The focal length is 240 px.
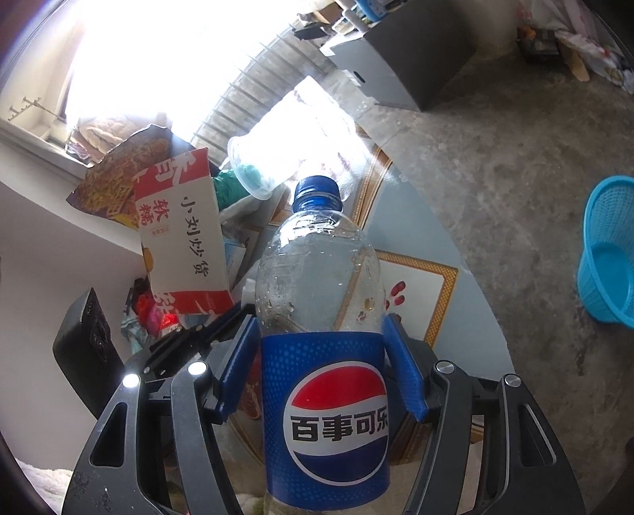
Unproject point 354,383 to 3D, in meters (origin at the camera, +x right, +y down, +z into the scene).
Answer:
(0.012, 0.048, 0.087)

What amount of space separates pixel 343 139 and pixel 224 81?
2.140 m

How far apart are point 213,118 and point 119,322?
6.102 feet

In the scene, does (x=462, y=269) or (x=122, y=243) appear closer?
(x=462, y=269)

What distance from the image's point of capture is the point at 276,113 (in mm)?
421

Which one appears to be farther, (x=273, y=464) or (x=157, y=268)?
(x=157, y=268)

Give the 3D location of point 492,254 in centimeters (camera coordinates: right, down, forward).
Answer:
(40.0, -1.6, 48.1)

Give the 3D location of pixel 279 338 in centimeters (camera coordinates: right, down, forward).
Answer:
(-1.9, 3.3, 9.8)

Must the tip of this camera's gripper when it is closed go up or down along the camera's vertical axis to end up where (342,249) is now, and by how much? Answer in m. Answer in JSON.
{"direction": "up", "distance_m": 0.042}

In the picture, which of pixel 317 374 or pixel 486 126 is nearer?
pixel 317 374

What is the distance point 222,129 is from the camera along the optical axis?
6.266ft

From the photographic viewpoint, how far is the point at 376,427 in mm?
83

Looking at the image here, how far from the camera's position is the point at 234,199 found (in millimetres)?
237

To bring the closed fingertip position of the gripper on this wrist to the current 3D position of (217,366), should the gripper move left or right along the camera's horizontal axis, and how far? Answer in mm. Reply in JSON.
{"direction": "left", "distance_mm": 41}

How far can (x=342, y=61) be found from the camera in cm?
76.4

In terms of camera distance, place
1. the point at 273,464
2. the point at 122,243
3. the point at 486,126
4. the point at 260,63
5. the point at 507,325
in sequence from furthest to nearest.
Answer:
the point at 260,63 > the point at 122,243 > the point at 486,126 > the point at 507,325 > the point at 273,464

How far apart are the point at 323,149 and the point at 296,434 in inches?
9.67

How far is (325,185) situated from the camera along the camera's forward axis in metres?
0.150

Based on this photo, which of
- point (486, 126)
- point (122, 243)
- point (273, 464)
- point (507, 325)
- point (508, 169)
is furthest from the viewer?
point (122, 243)

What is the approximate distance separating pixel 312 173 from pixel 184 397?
0.735 ft

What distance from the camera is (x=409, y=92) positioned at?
70.7cm

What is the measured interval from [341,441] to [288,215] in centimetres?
20.3

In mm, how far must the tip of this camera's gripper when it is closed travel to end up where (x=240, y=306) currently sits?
88

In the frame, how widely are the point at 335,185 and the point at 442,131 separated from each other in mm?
774

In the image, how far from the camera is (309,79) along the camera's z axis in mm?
382

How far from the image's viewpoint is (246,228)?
279 mm

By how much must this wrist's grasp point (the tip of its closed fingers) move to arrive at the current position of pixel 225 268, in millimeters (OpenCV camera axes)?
(-96, -29, 89)
